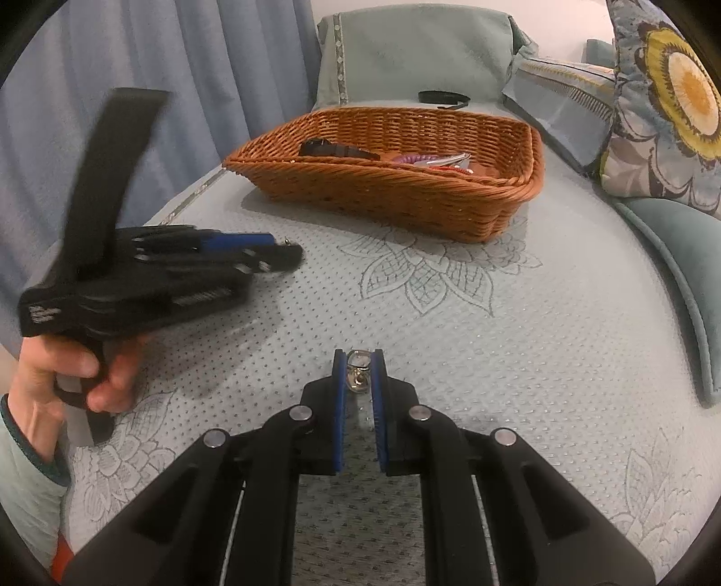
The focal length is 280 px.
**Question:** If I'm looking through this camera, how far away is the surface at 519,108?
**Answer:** The depth is 23.8 inches.

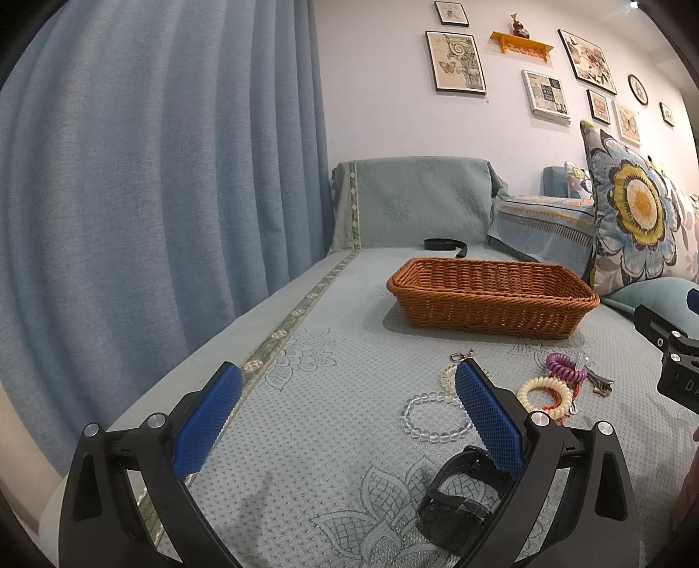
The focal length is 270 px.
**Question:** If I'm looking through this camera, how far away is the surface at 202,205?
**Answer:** The depth is 18.8 inches.

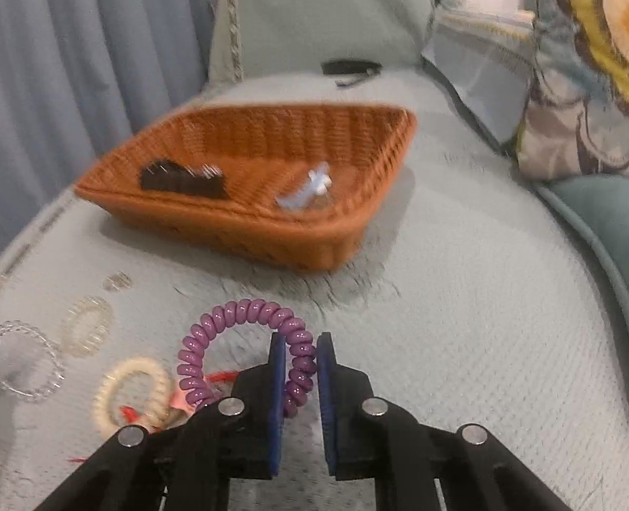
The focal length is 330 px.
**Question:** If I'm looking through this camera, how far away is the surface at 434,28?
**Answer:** The depth is 30.8 inches.

